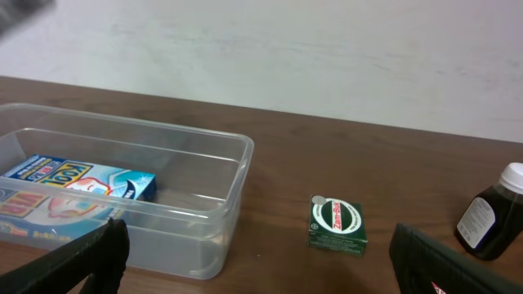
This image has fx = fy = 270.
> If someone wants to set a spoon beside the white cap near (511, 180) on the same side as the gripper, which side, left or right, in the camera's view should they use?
left
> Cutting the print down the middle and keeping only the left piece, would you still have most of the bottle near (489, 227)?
no
